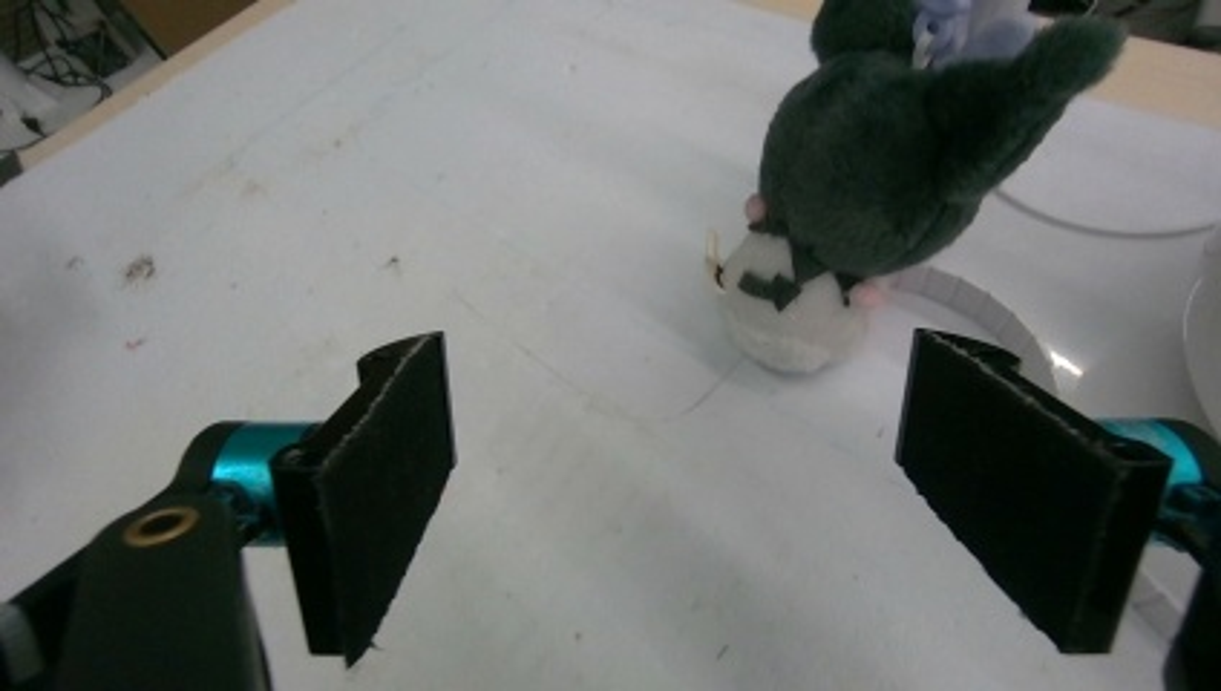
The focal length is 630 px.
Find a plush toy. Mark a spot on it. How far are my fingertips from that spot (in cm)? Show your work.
Where the fingertips would meet: at (659, 381), depth ≈ 11.2 cm
Plush toy: at (943, 84), depth ≈ 15.0 cm
Ahead = object depth - fingertip depth = 15.0 - 11.2 = 3.8 cm
Right of the fingertips ≈ 7.1 cm
Down from the fingertips ≈ -6.9 cm
Total distance = sqrt(ahead^2 + right^2 + down^2) = sqrt(3.8^2 + 7.1^2 + (-6.9)^2) = 10.6 cm
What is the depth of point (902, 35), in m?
0.169
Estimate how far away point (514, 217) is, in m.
0.300
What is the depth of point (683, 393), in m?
0.232
